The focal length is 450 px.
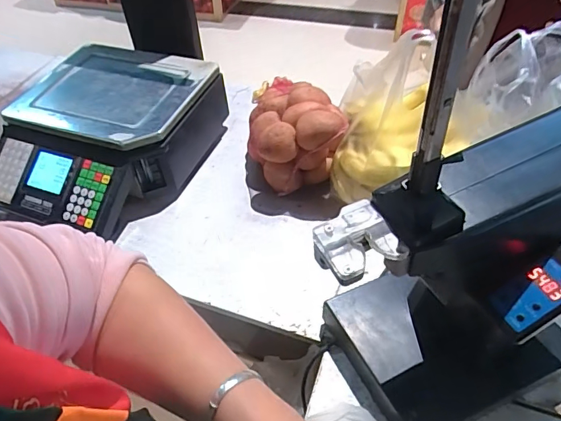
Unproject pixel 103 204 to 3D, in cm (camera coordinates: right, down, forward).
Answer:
(-30.3, -1.1, 73.0)

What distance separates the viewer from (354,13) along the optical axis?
2302 millimetres

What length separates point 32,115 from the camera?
0.84 m

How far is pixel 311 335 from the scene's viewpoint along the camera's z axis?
2.202 feet

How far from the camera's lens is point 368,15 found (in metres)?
2.28

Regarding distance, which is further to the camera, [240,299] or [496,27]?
[496,27]

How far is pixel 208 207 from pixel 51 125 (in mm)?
337

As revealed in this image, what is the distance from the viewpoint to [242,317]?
701 millimetres

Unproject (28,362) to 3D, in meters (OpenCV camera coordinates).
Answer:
(-0.116, 0.069, 0.192)

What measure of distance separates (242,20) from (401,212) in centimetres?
248.3

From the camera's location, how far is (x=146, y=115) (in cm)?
78.0

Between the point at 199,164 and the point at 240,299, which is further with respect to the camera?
the point at 199,164

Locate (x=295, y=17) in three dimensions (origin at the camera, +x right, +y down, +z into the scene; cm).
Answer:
(6.6, -101.9, 240.6)

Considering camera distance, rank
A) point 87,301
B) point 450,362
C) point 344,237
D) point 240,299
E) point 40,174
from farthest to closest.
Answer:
point 40,174, point 240,299, point 450,362, point 344,237, point 87,301

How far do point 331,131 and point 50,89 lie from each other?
56.6cm

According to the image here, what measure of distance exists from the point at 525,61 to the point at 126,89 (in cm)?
67.3

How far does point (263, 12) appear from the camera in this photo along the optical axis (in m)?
2.48

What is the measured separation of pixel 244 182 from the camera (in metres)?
0.88

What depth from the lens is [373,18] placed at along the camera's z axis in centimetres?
231.1

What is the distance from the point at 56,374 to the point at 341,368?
1.616 feet

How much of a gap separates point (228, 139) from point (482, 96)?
0.49 metres

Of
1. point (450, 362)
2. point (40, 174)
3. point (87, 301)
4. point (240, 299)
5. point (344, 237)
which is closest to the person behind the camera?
point (87, 301)

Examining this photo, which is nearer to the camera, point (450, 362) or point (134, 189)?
point (450, 362)
